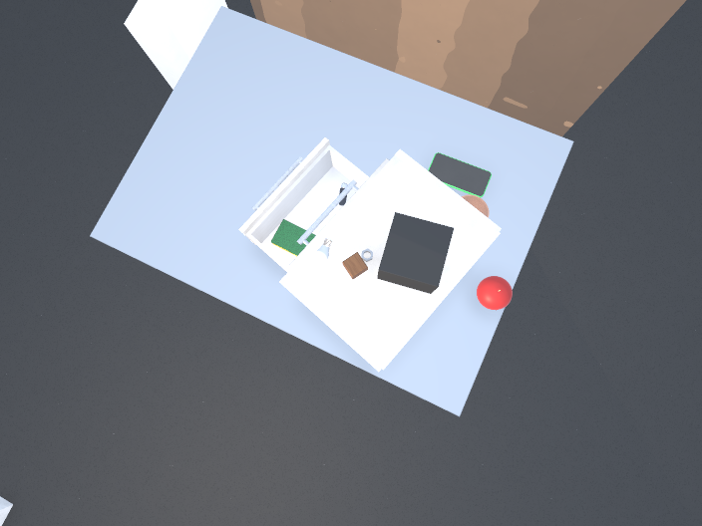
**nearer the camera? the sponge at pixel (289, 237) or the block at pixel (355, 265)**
Should be the block.

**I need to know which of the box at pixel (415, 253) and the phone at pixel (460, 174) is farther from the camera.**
The phone is further away.

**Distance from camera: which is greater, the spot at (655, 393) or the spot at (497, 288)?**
Probably the spot at (655, 393).

